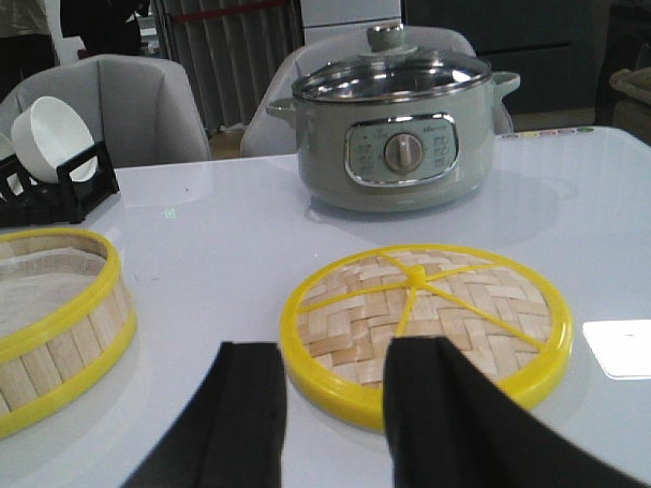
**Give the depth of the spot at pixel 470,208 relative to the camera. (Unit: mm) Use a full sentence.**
The distance between the lens and the spot at pixel 470,208 is 619mm.

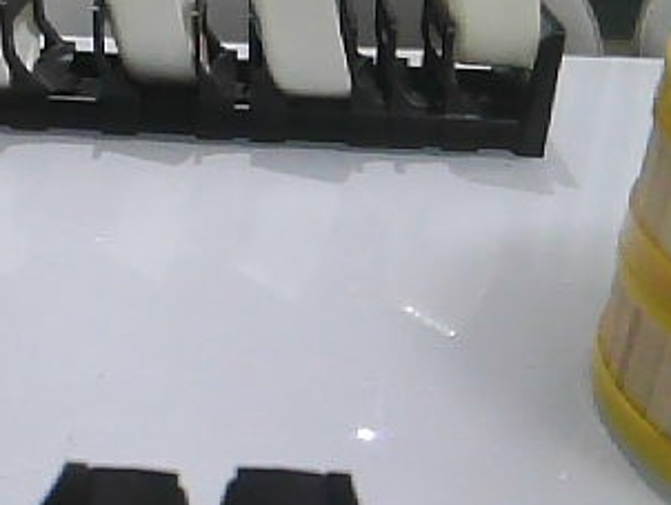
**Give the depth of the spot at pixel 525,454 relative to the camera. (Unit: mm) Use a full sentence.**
The distance between the lens and the spot at pixel 525,454 is 422mm.

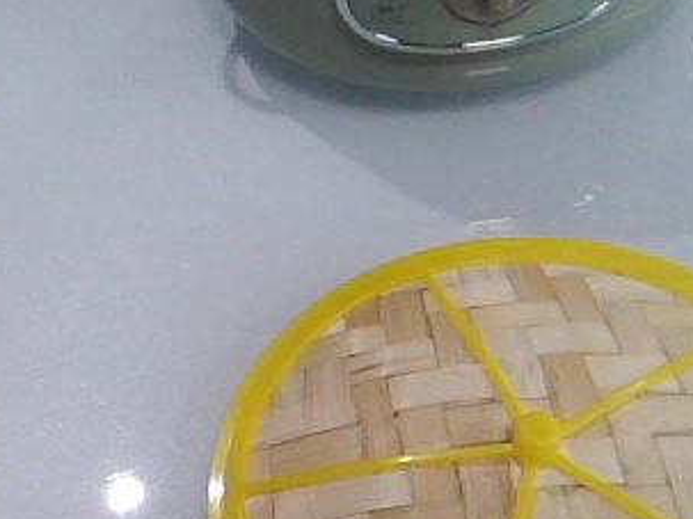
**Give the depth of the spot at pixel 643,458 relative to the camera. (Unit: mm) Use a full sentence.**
The distance between the lens and the spot at pixel 643,458 is 370mm.

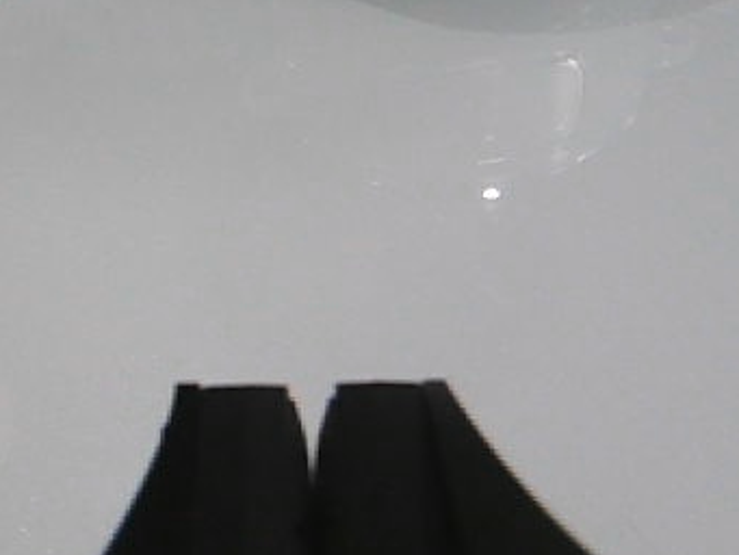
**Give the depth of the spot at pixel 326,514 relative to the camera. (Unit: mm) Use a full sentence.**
The distance between the lens and the spot at pixel 326,514 is 100mm.

